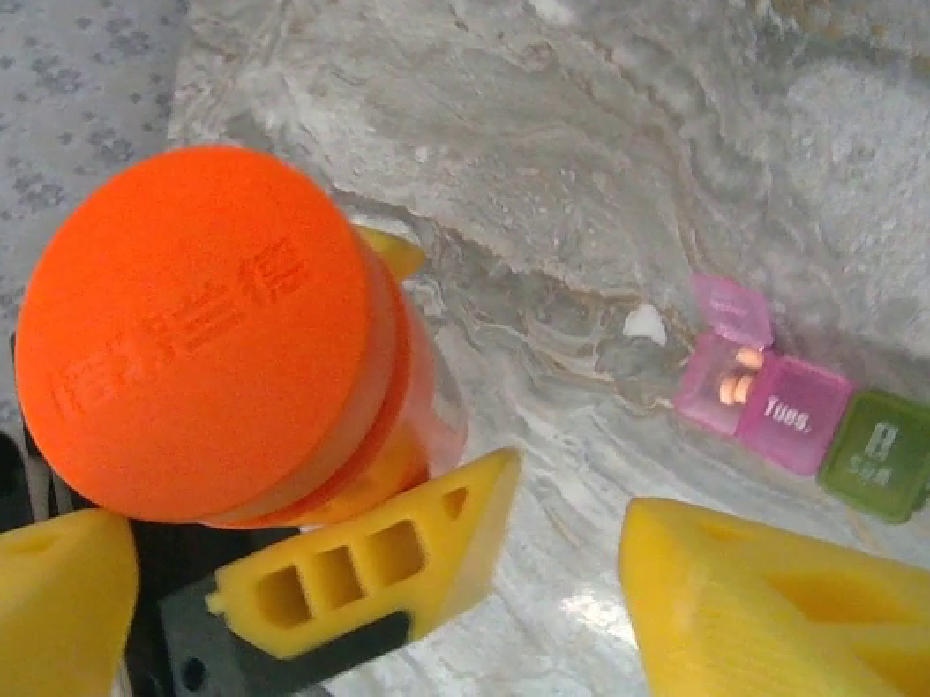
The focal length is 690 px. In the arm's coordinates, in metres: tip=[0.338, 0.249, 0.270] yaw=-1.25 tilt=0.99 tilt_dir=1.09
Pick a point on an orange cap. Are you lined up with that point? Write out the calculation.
Orange cap: at (203, 359)
Spot straight below the gripper: (837, 456)
Error right in the picture ≈ -0.002 m
Error up in the picture ≈ 0.023 m
Picture right, in the arm's axes = (cos(yaw), sin(yaw)) = (cos(-1.25), sin(-1.25)) = (0.315, -0.949)
Picture up, in the arm's axes = (-sin(yaw), cos(yaw)) = (0.949, 0.315)
Move = error right · picture right + error up · picture up = -0.002 · (0.315, -0.949) + 0.023 · (0.949, 0.315) = (0.021, 0.009) m
New position = tip + move = (0.338, 0.249) + (0.021, 0.009) = (0.359, 0.258) m
Length of the move = √(0.021² + 0.009²) = 0.023 m
Lined up (within 0.02 m)? 0.023 ≥ 0.02, so no
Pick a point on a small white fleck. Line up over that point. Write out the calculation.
Small white fleck: at (549, 9)
Spot straight below the gripper: (837, 456)
Error right in the picture ≈ -0.107 m
Error up in the picture ≈ 0.236 m
Picture right, in the arm's axes = (cos(yaw), sin(yaw)) = (cos(-1.25), sin(-1.25)) = (0.315, -0.949)
Picture up, in the arm's axes = (-sin(yaw), cos(yaw)) = (0.949, 0.315)
Move = error right · picture right + error up · picture up = -0.107 · (0.315, -0.949) + 0.236 · (0.949, 0.315) = (0.190, 0.176) m
New position = tip + move = (0.338, 0.249) + (0.190, 0.176) = (0.528, 0.425) m
Length of the move = √(0.190² + 0.176²) = 0.259 m
Lined up to begin with (within 0.02 m)? 0.259 ≥ 0.02, so no
